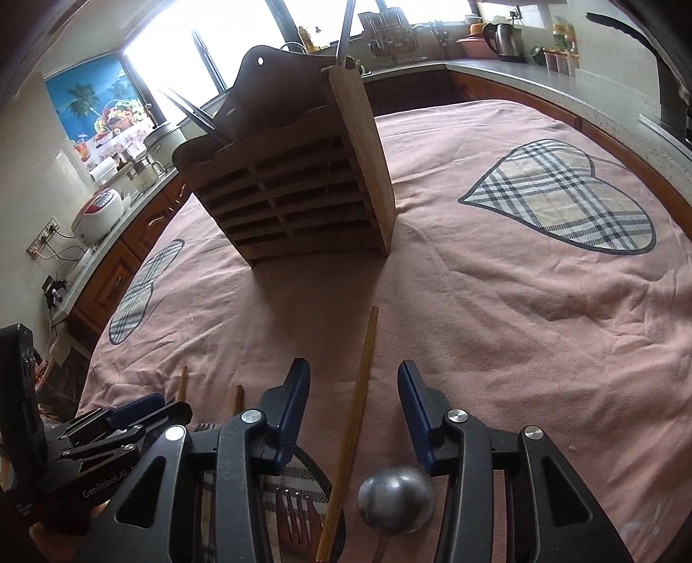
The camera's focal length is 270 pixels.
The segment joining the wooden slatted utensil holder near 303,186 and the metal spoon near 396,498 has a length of 18.5 cm.
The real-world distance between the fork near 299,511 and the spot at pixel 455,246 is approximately 19.4 cm.
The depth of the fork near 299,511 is 10.2 cm.
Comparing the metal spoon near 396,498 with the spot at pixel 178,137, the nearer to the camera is the metal spoon near 396,498.
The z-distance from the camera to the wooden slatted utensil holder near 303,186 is 16.5 cm.
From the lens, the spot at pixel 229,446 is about 6.2 cm away.
